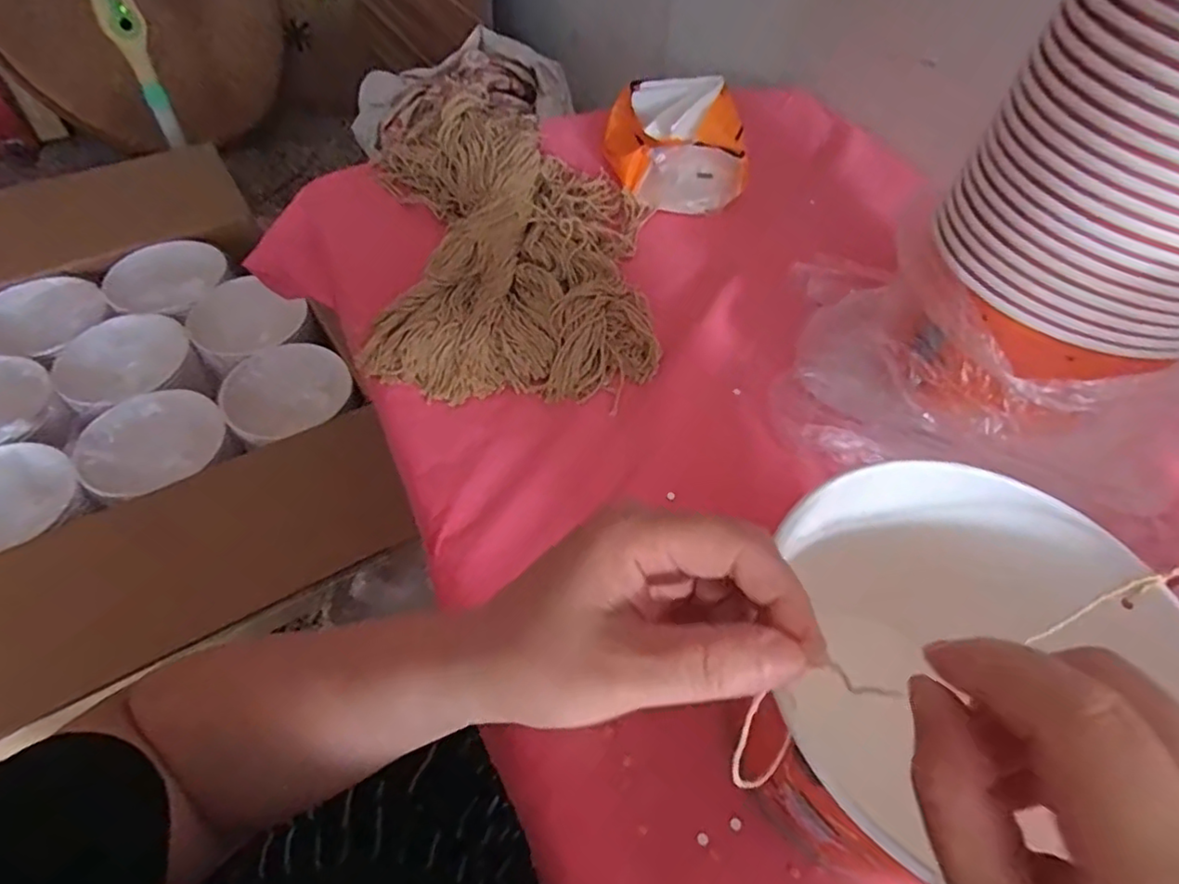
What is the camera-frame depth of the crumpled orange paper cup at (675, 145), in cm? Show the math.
Opposite edges: (604, 147), (745, 147)
True span across the line of sight ~ 13.3 cm
Apparent span = 745 - 604 = 141 px
Focal length ~ 630 px
Depth = focal length * true span / apparent span = 630 * 13.3 / 141 = 59.4 cm
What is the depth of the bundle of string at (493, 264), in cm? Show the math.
Opposite edges: (456, 80), (456, 405)
True span across the line of sight ~ 27.0 cm
Apparent span = 405 - 80 = 325 px
Depth = focal length * true span / apparent span = 630 * 27.0 / 325 = 52.3 cm
